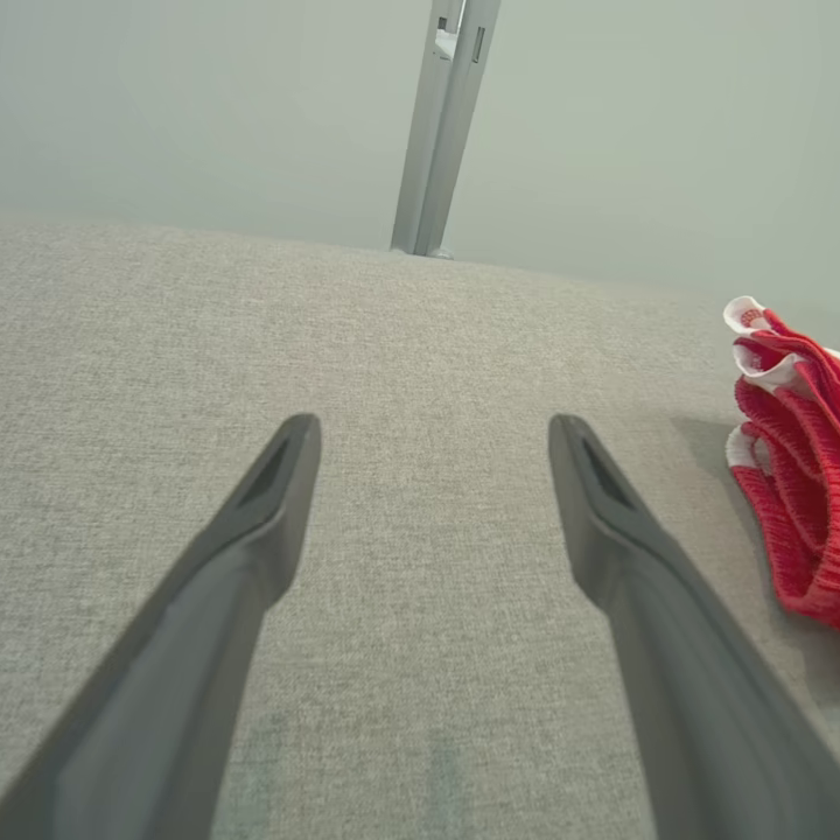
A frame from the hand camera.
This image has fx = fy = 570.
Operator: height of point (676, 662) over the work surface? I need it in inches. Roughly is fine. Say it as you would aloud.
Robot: four inches
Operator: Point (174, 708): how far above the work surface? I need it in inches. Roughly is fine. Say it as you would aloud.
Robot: four inches
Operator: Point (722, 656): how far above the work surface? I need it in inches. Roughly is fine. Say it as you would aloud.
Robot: four inches
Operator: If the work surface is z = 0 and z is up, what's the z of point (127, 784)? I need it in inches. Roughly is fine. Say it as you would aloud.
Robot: four inches
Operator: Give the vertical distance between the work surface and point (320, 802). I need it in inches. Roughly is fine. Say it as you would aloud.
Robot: zero inches
